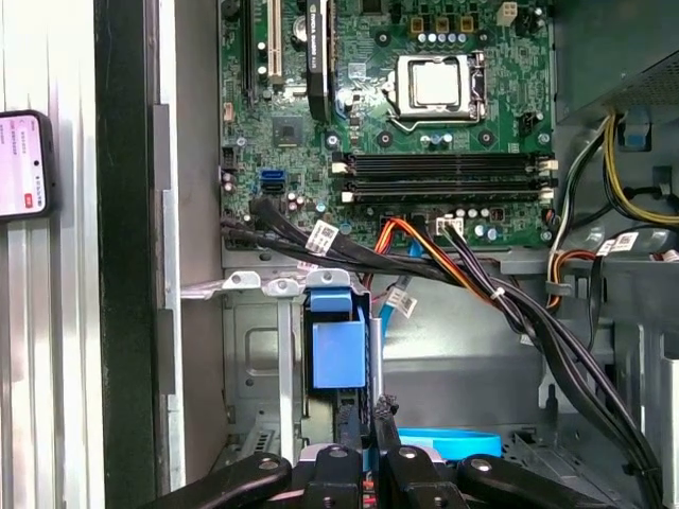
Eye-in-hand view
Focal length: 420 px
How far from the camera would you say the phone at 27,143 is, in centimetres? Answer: Around 30.7cm.
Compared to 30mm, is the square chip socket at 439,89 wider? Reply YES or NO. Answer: YES
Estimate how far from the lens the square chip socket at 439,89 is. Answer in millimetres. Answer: Somewhere near 304mm.
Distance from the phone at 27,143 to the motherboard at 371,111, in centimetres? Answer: They're about 25.5cm apart.
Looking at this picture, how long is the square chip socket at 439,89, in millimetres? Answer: 75mm end to end.
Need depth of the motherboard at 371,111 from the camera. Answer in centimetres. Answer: It's roughly 30.8cm from the lens.
